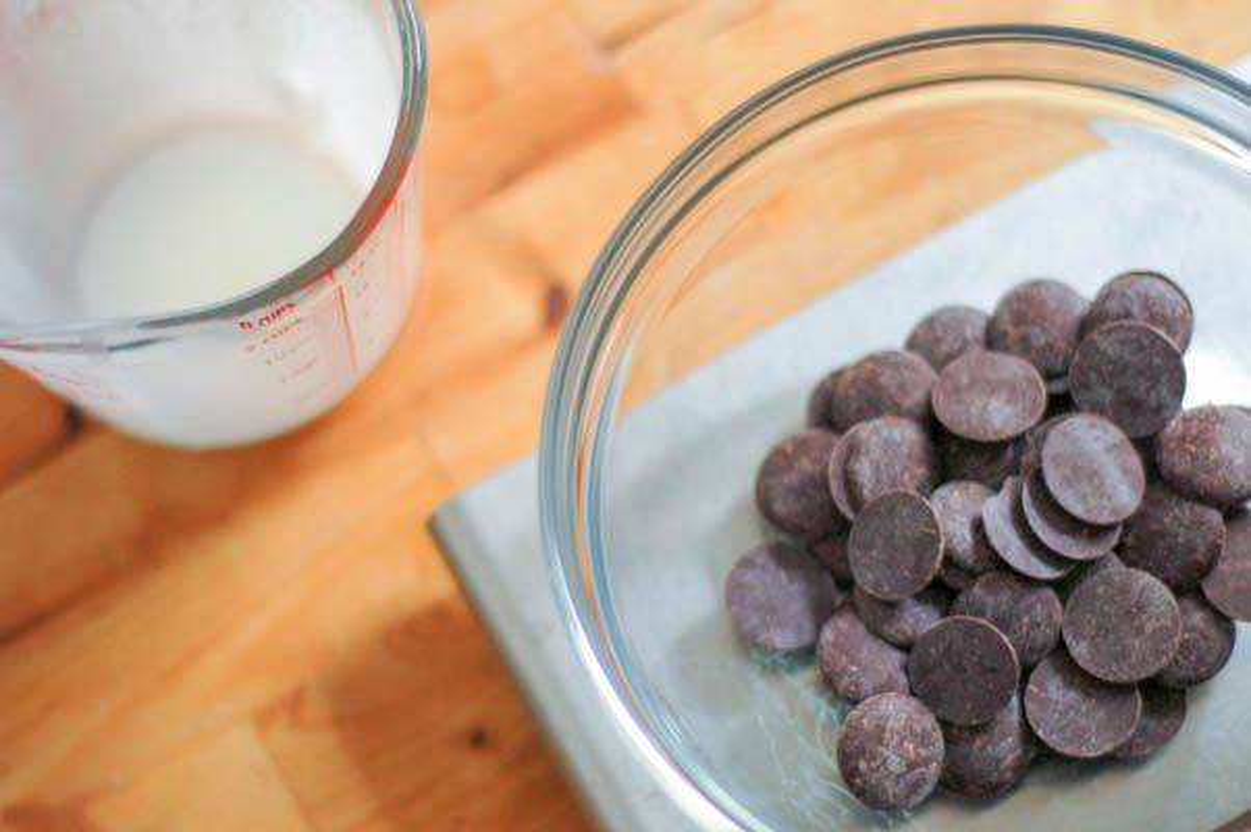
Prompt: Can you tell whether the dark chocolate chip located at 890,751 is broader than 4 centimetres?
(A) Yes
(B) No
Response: B

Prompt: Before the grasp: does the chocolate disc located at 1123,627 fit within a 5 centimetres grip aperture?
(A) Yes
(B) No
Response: A

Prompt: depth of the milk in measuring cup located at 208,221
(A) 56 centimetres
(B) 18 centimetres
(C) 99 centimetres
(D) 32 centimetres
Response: A

